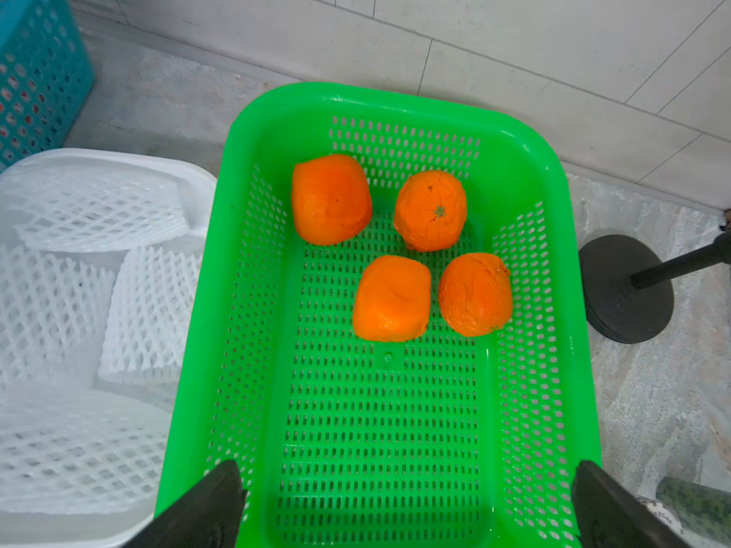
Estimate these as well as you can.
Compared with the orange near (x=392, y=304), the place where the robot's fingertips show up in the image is lower.
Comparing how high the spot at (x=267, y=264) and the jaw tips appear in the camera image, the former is higher.
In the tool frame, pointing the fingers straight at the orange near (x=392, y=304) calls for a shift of 1 cm left and 4 cm down.
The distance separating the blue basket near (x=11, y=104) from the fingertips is 38 cm.
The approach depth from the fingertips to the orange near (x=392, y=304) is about 17 cm.
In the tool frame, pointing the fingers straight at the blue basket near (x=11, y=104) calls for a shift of 30 cm left and 9 cm up.
